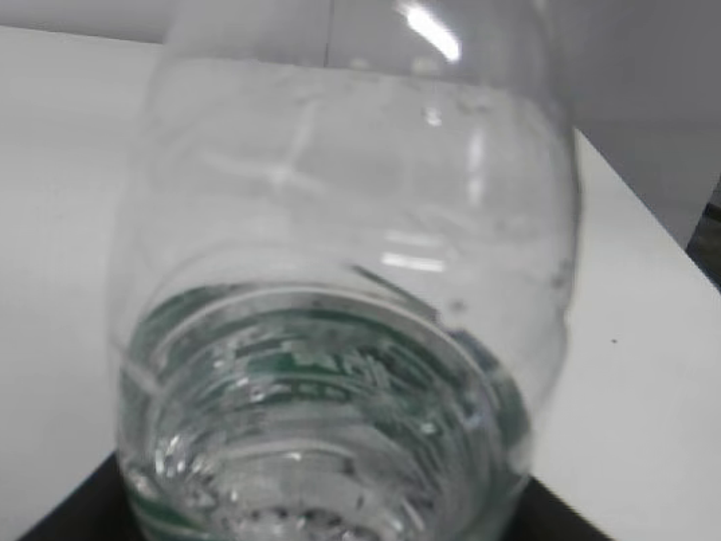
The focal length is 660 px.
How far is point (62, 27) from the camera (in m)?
0.594
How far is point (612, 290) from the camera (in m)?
0.303
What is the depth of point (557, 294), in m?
0.295
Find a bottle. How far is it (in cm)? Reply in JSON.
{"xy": [340, 274], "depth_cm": 29.2}
